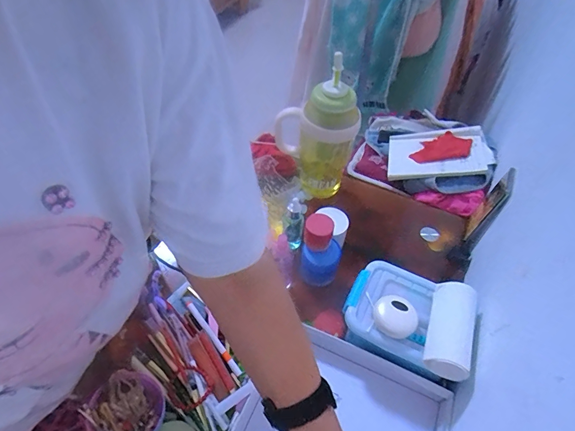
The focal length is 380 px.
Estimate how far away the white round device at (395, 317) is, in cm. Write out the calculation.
Endpoints: (373, 317), (418, 317)
True span ≈ 6.2 cm
Apparent span = 418 − 373 = 45 px
Distance = focal length × true span ÷ apparent span = 380 × 6.2 ÷ 45 = 52.4 cm
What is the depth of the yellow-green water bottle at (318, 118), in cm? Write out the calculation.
Endpoints: (342, 54), (299, 179)
True span ≈ 25.1 cm
Apparent span = √((342 − 299)² + (179 − 54)²) = 132 px
Distance = focal length × true span ÷ apparent span = 380 × 25.1 ÷ 132 = 72.3 cm
